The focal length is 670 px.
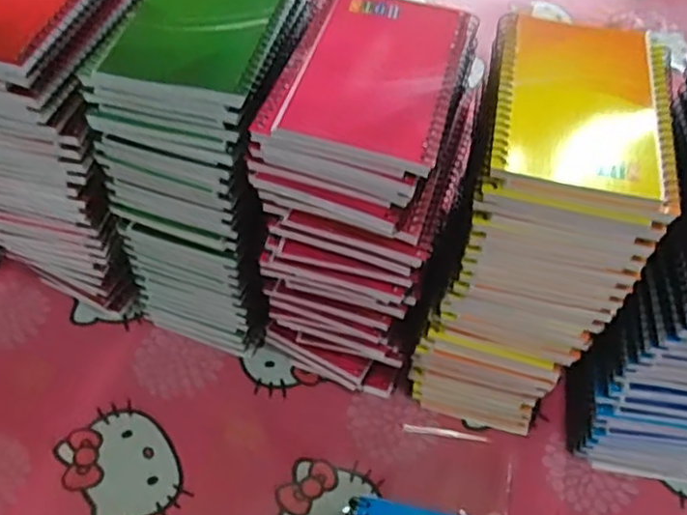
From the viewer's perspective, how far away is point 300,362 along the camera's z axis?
1.711ft

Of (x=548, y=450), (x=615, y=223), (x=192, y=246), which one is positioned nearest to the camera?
(x=615, y=223)

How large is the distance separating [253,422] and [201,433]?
0.038 meters

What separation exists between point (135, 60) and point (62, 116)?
7.5 cm

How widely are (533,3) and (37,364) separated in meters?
0.709

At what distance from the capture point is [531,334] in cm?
40.3

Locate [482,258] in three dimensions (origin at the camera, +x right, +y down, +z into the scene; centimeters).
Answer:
(7.6, 0.1, 36.0)

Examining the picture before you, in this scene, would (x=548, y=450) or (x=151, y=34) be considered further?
(x=548, y=450)

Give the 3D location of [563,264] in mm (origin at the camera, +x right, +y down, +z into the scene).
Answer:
(117, 4, 352)

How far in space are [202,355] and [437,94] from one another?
0.931 feet

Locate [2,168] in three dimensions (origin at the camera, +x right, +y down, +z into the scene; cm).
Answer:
(-22.4, -5.8, 44.2)

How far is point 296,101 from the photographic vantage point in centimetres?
34.4

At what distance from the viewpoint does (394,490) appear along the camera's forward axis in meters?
0.471

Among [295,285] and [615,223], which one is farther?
[295,285]

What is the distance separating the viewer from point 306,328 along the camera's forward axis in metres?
0.478

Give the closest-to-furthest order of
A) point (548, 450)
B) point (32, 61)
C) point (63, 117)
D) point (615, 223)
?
point (615, 223) < point (32, 61) < point (63, 117) < point (548, 450)

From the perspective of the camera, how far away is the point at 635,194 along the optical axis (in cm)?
31.0

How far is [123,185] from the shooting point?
417 mm

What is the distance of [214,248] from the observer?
434 mm

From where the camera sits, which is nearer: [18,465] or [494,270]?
[494,270]

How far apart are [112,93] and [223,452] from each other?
10.23 inches

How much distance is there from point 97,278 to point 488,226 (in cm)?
32.4

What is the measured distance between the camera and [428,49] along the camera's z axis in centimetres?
37.8
